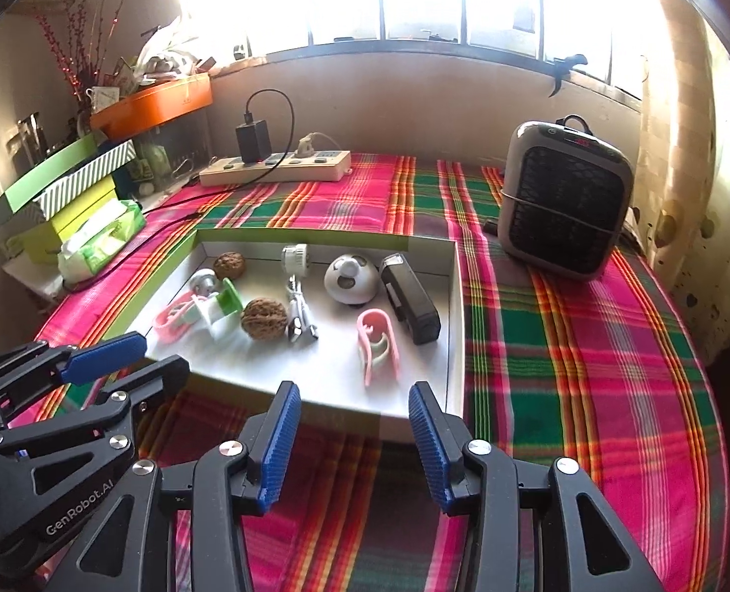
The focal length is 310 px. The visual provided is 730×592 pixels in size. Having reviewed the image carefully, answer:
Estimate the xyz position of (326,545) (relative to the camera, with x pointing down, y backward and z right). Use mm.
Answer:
(120, -111, -17)

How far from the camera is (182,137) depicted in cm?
48.7

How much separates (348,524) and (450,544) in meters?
0.053

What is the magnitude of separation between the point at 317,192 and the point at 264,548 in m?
0.380

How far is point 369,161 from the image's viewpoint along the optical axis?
1.568 ft

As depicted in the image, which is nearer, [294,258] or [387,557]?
[387,557]

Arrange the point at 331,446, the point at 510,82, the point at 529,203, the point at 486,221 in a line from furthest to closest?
the point at 510,82, the point at 486,221, the point at 529,203, the point at 331,446

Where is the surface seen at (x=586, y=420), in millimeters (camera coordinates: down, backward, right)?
(78, -148, 145)

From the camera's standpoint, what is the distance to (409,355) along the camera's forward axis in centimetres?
19.2

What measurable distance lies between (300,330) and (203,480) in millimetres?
144

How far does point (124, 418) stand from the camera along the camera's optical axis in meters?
0.082

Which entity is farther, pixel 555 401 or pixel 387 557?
pixel 555 401

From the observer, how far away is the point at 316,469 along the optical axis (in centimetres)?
14.1

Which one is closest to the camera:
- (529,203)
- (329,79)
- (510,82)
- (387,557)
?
(387,557)

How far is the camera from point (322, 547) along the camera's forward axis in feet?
0.360

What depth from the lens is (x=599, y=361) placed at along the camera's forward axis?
0.180 m

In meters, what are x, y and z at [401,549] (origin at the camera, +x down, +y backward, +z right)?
(0.121, -0.109, 0.019)

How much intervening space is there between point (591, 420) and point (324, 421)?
171mm

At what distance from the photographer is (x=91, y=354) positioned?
108 millimetres

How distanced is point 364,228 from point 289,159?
0.217 m

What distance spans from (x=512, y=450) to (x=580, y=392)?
0.071 m

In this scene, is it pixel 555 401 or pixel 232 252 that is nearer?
pixel 555 401

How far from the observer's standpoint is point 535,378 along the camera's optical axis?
175 millimetres
